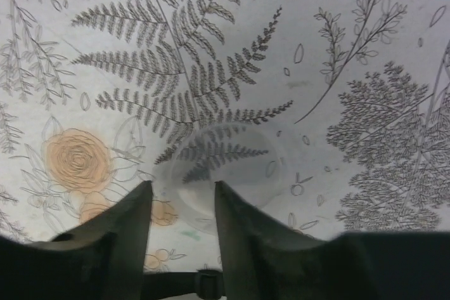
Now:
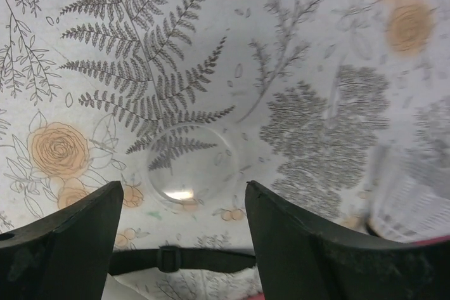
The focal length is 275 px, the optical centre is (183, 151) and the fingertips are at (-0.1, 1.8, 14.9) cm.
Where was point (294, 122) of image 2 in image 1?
[376, 120]
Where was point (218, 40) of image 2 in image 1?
[271, 14]
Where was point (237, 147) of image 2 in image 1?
[295, 154]
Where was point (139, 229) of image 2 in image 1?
[173, 250]
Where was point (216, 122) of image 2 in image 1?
[267, 122]
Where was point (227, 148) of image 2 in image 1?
[282, 156]
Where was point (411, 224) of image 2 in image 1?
out of view
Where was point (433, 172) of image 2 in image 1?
out of view
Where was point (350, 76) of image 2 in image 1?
out of view
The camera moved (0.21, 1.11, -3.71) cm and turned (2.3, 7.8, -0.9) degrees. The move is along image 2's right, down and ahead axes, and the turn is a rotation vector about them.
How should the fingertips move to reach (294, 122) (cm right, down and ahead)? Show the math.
Same point in image 1: (376, 120)
Lens distortion: small
Without the rotation = (376, 120) rotated by (-2.3, -7.8, 0.9) degrees = (325, 136)
Parallax in x = 325 - 294 = 31 px
Pixels from centre = 325 - 183 = 142 px
Depth = (focal length · move right - pixels from centre · move ahead) / parallax = (275 · 0.21 - 142 · (-3.71)) / 31 = (57.75 - (-526.82)) / 31 = 584.57 / 31 = 18.9 cm
Right of the camera = (x - centre x) · depth / focal length = (294 - 183) · 18.9 / 275 = 7.6 cm
Down from the camera = (y - centre y) · depth / focal length = (122 - 151) · 18.9 / 275 = -2.0 cm
Offset = (right, down, depth) - fingertips = (7.6, -2.0, 18.9) - (-0.1, 1.8, 14.9) = (7.7, -3.8, 4.0) cm
Would closing now pinch that exact spot? no
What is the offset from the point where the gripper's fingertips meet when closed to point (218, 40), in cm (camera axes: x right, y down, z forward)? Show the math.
Same point in image 1: (271, 14)
Lens distortion: small
Without the rotation = (271, 14) rotated by (-2.3, -7.8, 0.9) degrees = (232, 33)
Parallax in x = 232 - 218 = 14 px
Pixels from centre = 232 - 183 = 49 px
Depth = (focal length · move right - pixels from centre · move ahead) / parallax = (275 · 0.21 - 49 · (-3.71)) / 14 = (57.75 - (-181.79)) / 14 = 239.54 / 14 = 17.1 cm
Right of the camera = (x - centre x) · depth / focal length = (218 - 183) · 17.1 / 275 = 2.2 cm
Down from the camera = (y - centre y) · depth / focal length = (40 - 151) · 17.1 / 275 = -6.9 cm
Offset = (right, down, depth) - fingertips = (2.2, -6.9, 17.1) - (-0.1, 1.8, 14.9) = (2.3, -8.7, 2.2) cm
Would closing now pinch that exact spot? no
